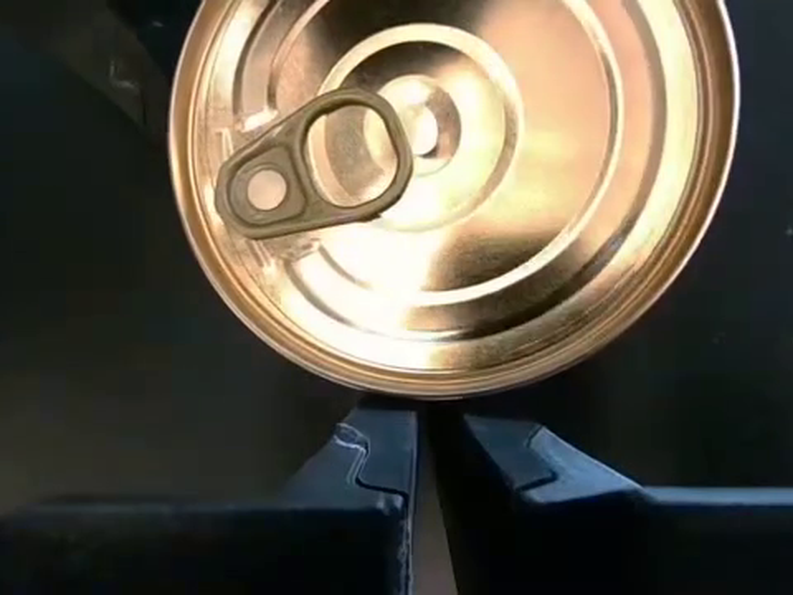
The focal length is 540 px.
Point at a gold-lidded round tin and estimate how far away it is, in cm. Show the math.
Location: (560, 98)
Opposite edges: (177, 199), (717, 199)
Apparent span = 717 − 177 = 540 px
Actual span ≈ 8.7 cm
Depth = focal length × actual span / apparent span = 540 × 8.7 / 540 = 8.7 cm
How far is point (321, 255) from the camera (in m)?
0.10
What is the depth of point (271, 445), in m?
0.14
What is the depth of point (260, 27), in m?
0.09
